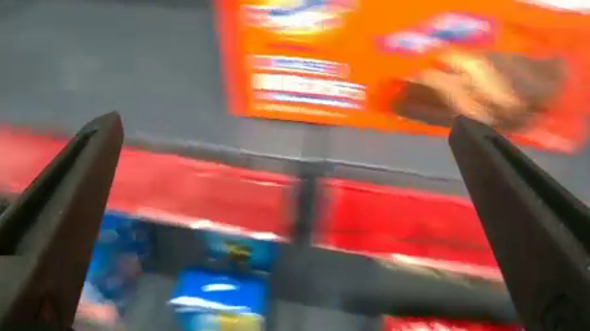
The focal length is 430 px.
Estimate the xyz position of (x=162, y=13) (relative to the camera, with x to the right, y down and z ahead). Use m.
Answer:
(-0.106, -0.121, 0.326)

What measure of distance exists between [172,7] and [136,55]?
0.07 m

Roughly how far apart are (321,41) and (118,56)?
0.16 metres

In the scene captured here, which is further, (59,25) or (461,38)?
(59,25)

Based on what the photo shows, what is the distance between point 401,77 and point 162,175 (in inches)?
5.70

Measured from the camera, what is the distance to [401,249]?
24.5cm

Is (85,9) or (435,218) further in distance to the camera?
(85,9)

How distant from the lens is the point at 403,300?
0.65 metres

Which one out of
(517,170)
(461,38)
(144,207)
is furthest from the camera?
(144,207)

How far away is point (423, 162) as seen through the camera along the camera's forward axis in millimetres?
230

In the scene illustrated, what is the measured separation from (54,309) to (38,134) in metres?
0.21

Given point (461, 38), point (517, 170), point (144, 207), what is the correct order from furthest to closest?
point (144, 207) > point (461, 38) > point (517, 170)

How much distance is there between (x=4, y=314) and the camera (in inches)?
2.43

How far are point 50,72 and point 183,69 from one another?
9.5 centimetres

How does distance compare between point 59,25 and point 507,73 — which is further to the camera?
point 59,25

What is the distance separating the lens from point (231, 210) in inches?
10.02

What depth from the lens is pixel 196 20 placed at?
32.0 cm

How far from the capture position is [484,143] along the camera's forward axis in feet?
0.37

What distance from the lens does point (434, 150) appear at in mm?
235

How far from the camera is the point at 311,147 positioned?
0.23 m

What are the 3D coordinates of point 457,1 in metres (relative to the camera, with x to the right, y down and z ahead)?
(0.071, -0.072, 0.190)

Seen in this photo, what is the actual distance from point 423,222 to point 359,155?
1.90 inches

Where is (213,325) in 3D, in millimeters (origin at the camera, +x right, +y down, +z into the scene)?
(-104, 201, 543)
